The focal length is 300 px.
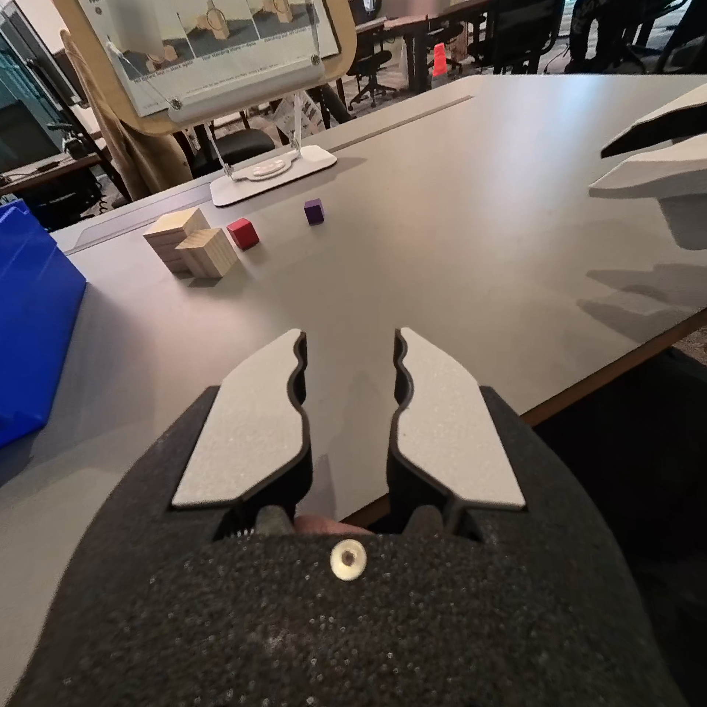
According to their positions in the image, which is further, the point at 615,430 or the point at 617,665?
the point at 615,430

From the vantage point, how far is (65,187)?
204.8cm

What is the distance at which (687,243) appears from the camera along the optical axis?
6.57 inches

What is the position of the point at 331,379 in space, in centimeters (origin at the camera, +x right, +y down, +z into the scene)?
(-1.6, 1.8, 20.8)

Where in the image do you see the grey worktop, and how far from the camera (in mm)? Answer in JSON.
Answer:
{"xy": [382, 267], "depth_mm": 282}

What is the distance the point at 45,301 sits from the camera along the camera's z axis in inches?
11.86

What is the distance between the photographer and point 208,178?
627 millimetres

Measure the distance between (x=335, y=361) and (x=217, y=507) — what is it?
160mm

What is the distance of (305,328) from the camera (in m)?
0.249

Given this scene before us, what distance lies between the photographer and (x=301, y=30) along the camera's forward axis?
39.7cm

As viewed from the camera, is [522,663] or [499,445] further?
[499,445]

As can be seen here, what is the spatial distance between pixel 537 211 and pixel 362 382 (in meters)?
0.250

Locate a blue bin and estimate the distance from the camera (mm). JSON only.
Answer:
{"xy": [30, 325], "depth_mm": 266}

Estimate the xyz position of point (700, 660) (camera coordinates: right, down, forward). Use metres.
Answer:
(0.188, 0.166, 0.160)

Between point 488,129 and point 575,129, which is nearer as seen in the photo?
point 575,129

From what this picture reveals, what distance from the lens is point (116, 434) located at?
0.216m

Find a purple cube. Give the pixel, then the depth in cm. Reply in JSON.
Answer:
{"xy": [314, 211], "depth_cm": 36.6}

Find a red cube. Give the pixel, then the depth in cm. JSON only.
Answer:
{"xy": [243, 234], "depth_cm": 35.9}

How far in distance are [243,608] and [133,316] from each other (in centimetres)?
36.3

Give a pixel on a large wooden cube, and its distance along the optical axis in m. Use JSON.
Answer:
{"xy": [178, 237], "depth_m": 0.333}

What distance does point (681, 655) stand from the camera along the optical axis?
0.536ft

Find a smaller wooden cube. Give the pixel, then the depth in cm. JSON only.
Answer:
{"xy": [208, 252], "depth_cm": 31.4}

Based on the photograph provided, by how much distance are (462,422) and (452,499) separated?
0.023 metres
